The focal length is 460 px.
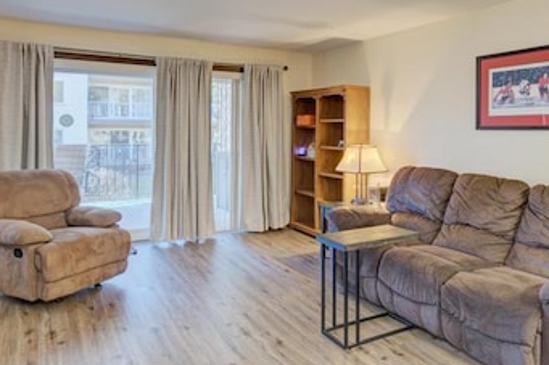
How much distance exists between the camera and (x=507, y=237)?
3168 millimetres

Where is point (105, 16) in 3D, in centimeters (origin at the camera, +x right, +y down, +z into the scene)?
(-152, -151, 414)

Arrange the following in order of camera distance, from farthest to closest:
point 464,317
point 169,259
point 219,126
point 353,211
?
1. point 219,126
2. point 169,259
3. point 353,211
4. point 464,317

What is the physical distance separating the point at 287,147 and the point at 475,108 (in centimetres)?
266

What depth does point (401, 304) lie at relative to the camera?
10.2 ft

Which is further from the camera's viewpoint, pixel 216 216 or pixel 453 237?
pixel 216 216

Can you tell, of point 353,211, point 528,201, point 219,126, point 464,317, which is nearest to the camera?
point 464,317

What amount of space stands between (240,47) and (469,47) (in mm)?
2732

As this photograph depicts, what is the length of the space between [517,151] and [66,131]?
169 inches

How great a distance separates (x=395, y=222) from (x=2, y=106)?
3718 millimetres

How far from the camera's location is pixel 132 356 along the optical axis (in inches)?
112

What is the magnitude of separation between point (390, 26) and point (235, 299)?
2.88 m

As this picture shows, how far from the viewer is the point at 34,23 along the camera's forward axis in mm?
4492

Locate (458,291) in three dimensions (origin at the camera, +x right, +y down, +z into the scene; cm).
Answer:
(105, 62, 266)

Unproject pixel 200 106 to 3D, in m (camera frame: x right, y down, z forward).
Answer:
(-0.83, -0.87, 5.25)

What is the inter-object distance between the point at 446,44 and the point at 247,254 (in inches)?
112

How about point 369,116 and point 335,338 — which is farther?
point 369,116

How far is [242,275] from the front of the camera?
13.9 feet

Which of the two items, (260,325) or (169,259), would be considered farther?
(169,259)

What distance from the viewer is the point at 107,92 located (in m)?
5.08

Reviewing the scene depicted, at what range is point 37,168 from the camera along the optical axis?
453 centimetres

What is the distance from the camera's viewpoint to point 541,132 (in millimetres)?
3353

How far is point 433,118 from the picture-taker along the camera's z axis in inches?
167
